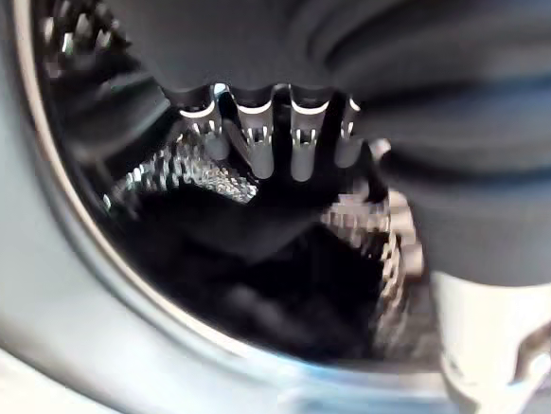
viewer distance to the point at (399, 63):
1.6 in
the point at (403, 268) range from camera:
3.5 in
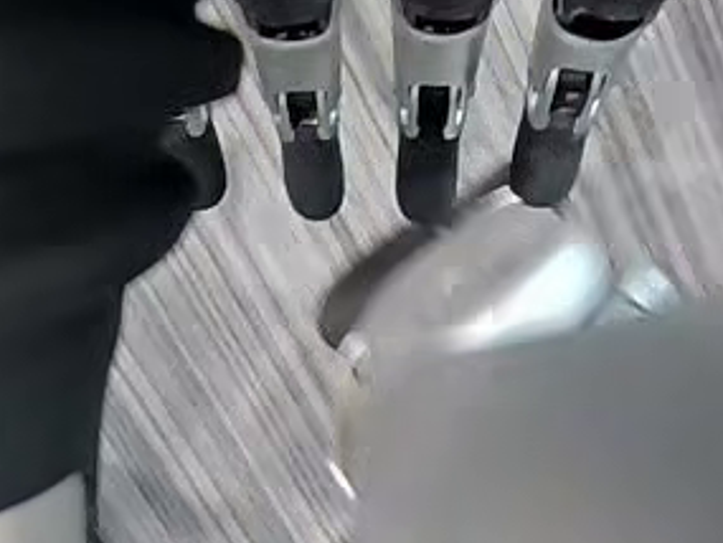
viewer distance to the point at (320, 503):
23.6 in
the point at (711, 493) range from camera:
4.0 in
